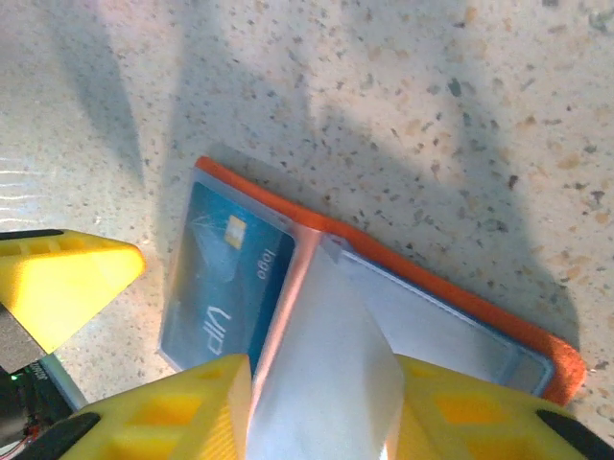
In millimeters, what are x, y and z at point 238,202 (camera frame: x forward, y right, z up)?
(136, -25, 11)

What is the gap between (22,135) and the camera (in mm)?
304

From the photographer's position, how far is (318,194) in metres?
0.13

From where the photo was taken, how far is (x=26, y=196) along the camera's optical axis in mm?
313

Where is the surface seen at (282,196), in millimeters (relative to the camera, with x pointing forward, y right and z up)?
(141, -10, 14)

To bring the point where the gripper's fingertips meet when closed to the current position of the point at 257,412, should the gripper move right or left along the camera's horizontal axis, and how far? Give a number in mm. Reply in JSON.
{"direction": "left", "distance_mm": 21}

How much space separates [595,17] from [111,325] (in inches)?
10.55

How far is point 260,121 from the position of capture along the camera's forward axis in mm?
145

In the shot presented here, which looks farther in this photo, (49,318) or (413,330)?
(49,318)

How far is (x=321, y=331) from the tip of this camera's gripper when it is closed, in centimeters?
3.1

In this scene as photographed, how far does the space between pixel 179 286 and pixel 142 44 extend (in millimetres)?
124

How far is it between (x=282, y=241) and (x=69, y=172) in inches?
8.14

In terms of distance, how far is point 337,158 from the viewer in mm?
126

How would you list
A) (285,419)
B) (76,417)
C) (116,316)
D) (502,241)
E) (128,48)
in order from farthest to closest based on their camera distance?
(116,316) → (128,48) → (285,419) → (502,241) → (76,417)

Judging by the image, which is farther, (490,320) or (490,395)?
(490,320)

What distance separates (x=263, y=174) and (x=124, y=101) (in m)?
0.11

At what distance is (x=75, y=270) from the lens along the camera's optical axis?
165mm

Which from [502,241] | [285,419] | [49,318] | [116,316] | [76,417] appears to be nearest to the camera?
[76,417]

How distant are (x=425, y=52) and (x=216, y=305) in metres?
0.11

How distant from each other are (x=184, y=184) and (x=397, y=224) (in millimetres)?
108

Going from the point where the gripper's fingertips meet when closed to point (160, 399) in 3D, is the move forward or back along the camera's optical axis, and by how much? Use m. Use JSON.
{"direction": "back", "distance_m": 0.022}

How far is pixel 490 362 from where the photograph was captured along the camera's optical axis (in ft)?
0.32

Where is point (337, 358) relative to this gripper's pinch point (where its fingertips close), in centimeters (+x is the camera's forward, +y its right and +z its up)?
(2.8, 0.8, -0.6)

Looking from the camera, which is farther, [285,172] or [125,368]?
[125,368]

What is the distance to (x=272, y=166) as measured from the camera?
14.3 centimetres

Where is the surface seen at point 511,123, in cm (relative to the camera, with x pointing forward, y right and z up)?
(9.3, 5.1, 2.8)

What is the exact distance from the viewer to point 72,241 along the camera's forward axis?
16.9 cm
